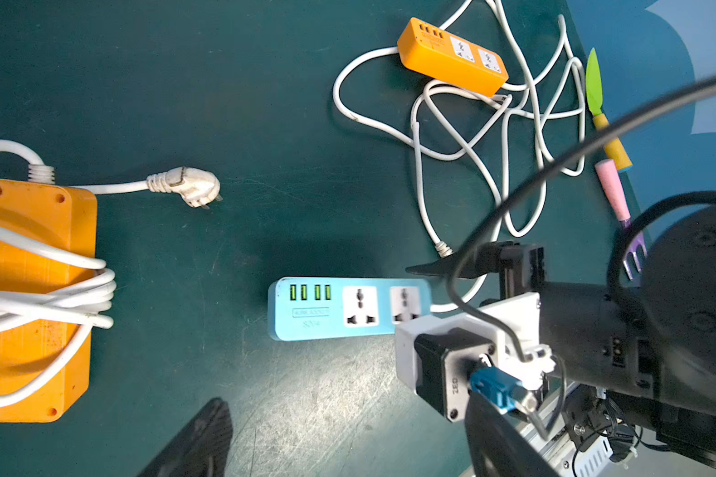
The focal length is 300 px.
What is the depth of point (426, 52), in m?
0.36
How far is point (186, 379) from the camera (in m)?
0.28
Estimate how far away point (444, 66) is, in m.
0.38
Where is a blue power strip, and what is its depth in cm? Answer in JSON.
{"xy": [319, 308], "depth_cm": 26.4}
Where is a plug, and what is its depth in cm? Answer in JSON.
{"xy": [192, 183], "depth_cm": 26.2}
